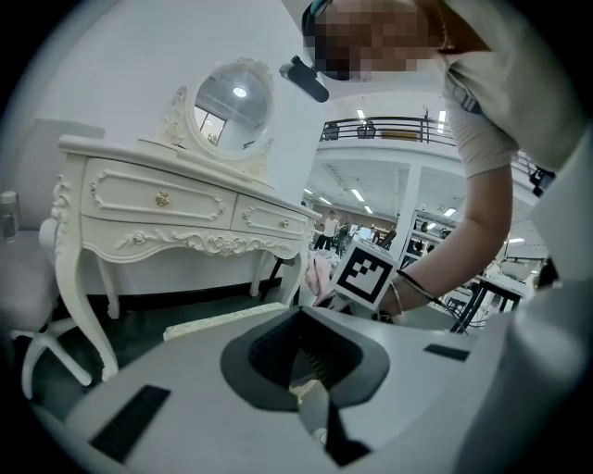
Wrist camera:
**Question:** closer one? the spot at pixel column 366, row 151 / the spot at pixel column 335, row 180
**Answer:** spot at pixel column 366, row 151

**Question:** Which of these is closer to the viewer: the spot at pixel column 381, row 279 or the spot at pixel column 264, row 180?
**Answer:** spot at pixel column 381, row 279

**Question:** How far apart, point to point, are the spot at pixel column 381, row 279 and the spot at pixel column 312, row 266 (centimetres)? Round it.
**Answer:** 68

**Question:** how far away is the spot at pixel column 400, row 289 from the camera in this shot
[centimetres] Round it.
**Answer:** 16

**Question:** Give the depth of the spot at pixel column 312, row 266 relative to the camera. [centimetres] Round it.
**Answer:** 81

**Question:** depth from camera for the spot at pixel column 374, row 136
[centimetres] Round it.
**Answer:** 245

